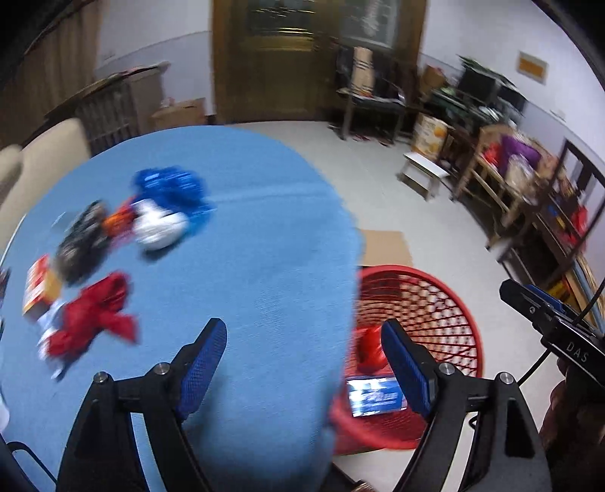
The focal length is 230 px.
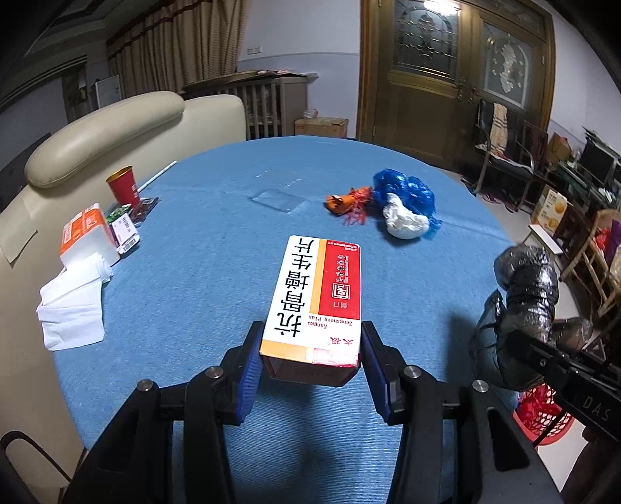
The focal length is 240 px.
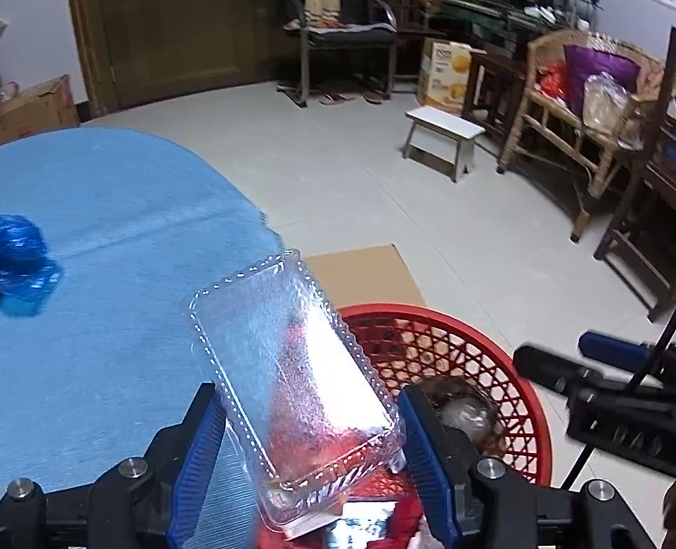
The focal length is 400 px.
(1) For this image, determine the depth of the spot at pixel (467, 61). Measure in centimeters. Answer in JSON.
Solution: {"answer_cm": 182.7}
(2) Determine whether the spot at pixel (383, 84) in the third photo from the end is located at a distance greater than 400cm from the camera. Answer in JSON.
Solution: {"answer": false}
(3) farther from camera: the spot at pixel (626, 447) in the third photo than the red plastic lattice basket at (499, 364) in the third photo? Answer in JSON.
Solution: {"answer": false}
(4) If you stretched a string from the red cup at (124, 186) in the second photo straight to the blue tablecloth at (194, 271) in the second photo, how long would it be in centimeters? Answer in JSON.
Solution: {"answer_cm": 30.4}
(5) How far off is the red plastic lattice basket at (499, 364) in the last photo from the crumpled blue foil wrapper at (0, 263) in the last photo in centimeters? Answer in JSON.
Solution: {"answer_cm": 40.7}
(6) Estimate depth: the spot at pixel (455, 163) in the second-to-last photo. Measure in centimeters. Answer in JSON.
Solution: {"answer_cm": 205.4}
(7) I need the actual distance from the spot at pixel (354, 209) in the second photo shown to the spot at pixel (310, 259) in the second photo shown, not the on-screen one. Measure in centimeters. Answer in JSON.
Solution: {"answer_cm": 22.2}
